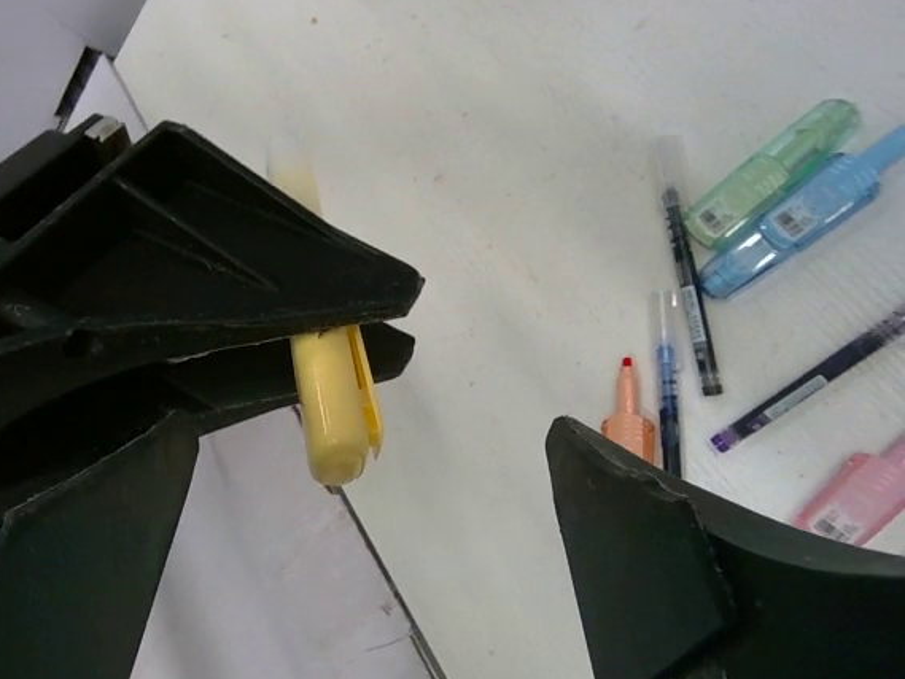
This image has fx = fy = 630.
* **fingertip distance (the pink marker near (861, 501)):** 0.248 m.
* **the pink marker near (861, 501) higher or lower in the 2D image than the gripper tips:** Lower.
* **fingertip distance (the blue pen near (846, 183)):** 0.268 m.
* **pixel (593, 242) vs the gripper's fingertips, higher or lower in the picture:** Higher.
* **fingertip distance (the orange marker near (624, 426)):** 0.226 m.
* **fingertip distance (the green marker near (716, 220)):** 0.249 m.
